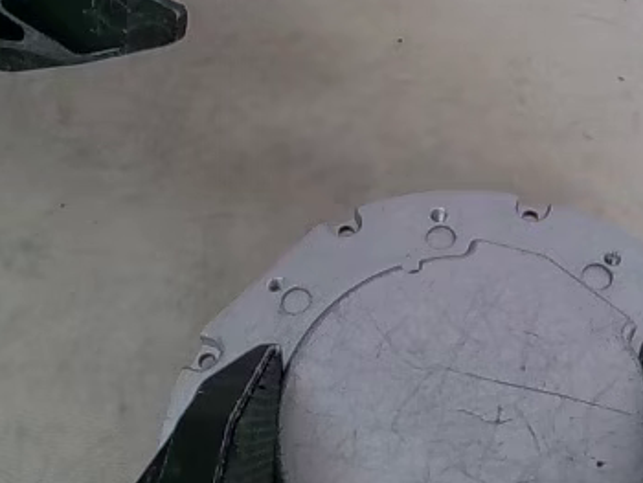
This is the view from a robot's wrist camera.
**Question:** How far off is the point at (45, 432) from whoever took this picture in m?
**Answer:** 0.142 m.

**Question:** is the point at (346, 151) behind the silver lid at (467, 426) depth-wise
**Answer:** Yes.

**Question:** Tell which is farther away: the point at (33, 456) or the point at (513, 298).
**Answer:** The point at (33, 456).

